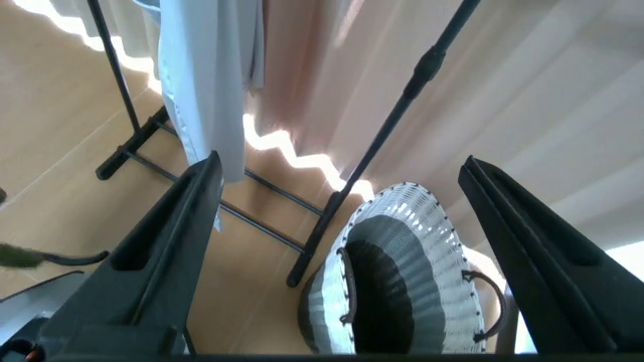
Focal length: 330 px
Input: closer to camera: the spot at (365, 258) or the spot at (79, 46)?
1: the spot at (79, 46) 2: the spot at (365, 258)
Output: 2
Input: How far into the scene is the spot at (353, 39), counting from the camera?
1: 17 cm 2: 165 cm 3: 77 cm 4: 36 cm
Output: 3
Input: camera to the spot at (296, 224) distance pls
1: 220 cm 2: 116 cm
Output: 2
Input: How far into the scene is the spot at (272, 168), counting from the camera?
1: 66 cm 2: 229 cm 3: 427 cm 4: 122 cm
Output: 4
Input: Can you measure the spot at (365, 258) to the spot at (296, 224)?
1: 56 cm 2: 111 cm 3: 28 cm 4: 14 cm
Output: 3
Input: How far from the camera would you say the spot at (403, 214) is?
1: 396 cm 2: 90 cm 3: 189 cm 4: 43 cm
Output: 2
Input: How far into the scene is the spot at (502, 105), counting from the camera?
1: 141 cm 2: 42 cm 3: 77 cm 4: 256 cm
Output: 3
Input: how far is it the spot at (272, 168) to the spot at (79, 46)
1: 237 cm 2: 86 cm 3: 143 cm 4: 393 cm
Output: 2
